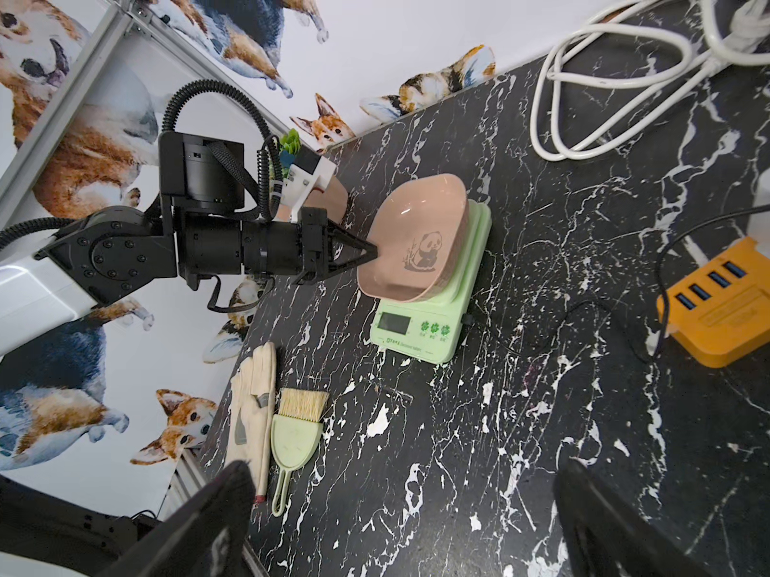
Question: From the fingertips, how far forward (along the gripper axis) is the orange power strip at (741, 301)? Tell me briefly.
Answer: 117 millimeters along the approach axis.

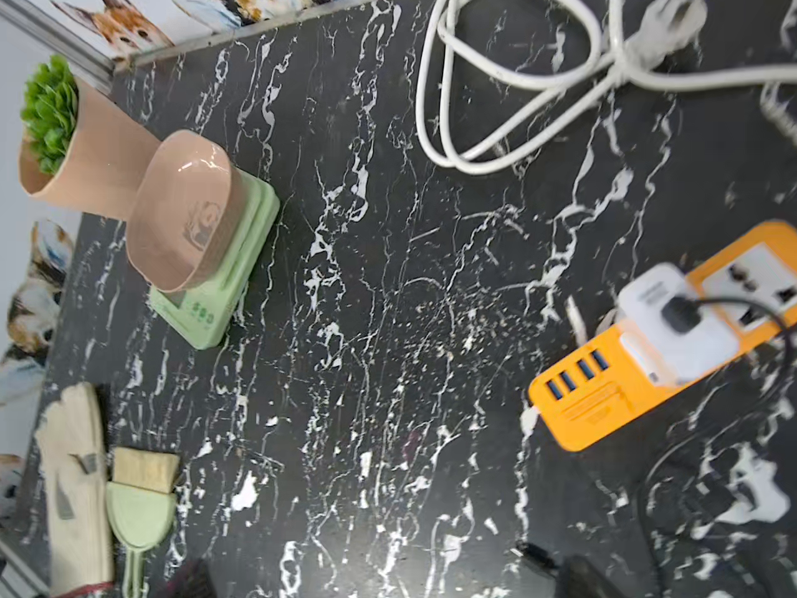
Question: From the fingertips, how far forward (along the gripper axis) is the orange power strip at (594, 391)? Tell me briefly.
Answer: 155 millimeters along the approach axis.

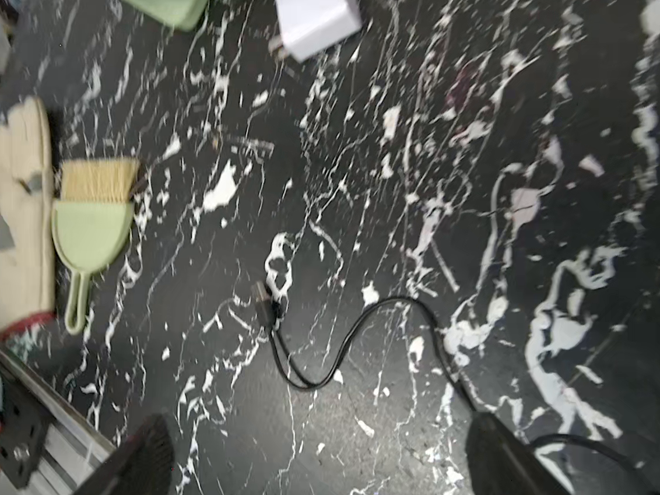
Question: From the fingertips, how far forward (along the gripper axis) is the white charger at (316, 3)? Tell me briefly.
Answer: 238 millimeters along the approach axis.

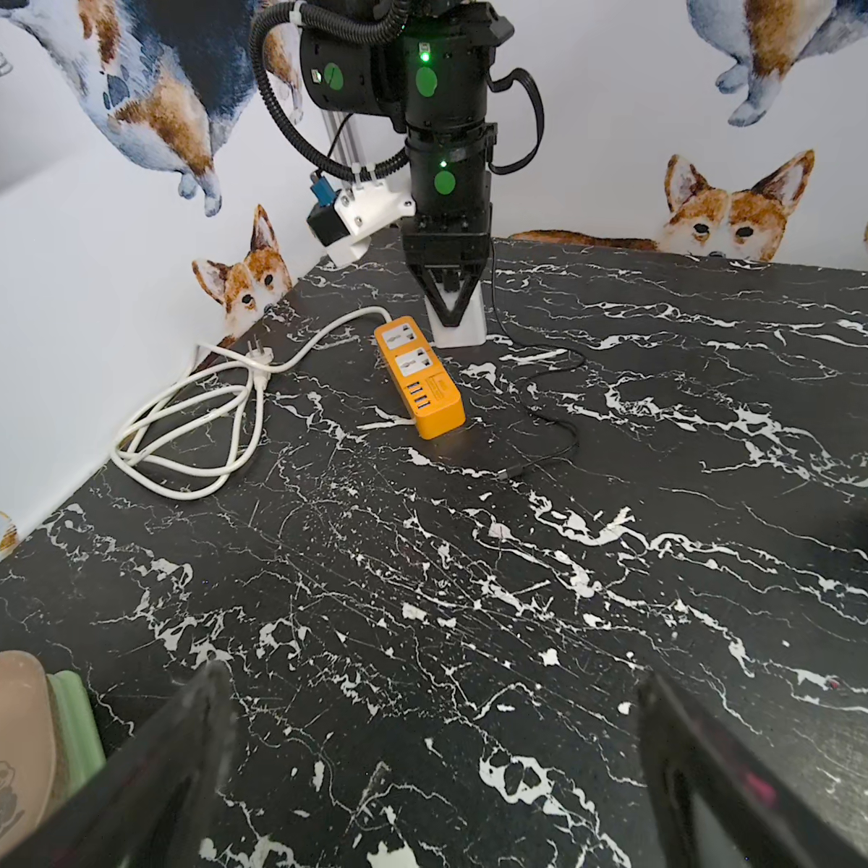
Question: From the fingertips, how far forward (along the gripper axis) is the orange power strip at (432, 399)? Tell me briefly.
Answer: 369 millimeters along the approach axis.

